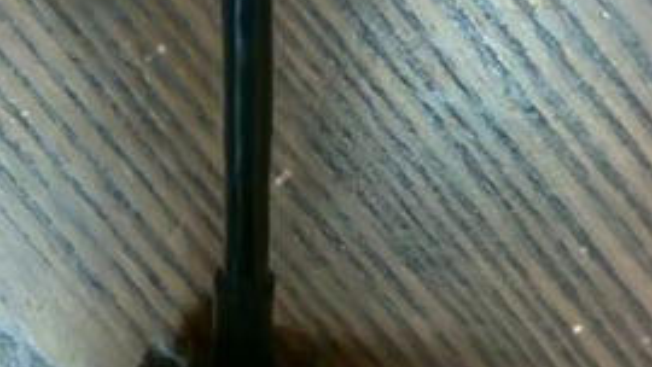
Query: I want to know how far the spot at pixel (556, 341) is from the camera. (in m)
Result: 0.106 metres
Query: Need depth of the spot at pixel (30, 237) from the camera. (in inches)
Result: 3.9 inches
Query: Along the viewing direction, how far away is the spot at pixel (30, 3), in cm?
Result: 9.2 centimetres
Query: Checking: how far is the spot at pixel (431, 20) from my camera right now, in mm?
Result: 97 millimetres
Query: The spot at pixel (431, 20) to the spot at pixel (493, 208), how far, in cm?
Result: 2.5 centimetres
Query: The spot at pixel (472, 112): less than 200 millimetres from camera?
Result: yes
